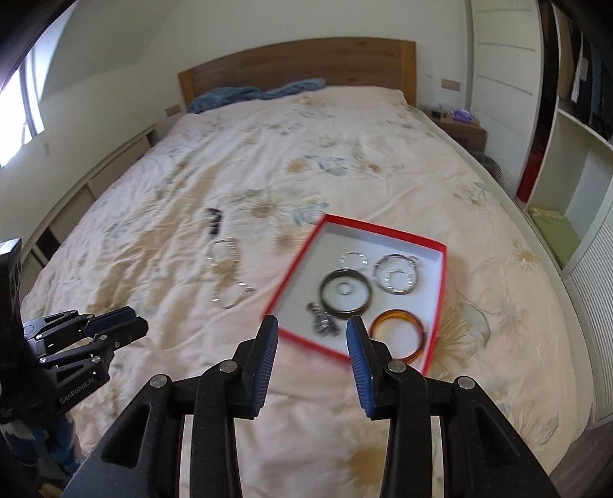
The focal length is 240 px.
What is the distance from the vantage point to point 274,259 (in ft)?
1.257

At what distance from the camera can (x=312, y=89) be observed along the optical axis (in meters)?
1.158

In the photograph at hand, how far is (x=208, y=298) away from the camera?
0.350 meters

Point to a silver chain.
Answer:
(228, 272)

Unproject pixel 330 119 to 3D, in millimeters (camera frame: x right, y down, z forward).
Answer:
(84, -640, 929)

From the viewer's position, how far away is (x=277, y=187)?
529mm

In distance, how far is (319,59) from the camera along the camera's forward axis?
1.244 meters

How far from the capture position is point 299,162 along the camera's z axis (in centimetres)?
61.4

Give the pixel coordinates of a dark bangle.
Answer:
(346, 294)

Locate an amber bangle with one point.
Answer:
(399,335)

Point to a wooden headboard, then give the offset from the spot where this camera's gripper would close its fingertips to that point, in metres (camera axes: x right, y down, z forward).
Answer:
(299, 65), offset (-0.094, -1.458, 1.153)

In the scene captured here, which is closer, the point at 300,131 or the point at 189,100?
the point at 300,131

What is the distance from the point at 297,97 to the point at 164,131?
1524 millimetres

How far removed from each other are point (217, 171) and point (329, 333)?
58.4 cm

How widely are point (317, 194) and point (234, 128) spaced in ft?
2.641

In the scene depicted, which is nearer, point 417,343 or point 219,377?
point 219,377

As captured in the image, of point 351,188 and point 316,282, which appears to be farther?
point 351,188

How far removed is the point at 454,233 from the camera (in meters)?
0.361

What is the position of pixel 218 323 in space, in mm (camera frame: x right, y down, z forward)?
(-136, 92, 318)

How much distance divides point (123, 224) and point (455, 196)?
0.861 m

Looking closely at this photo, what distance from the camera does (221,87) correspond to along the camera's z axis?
55.10 inches
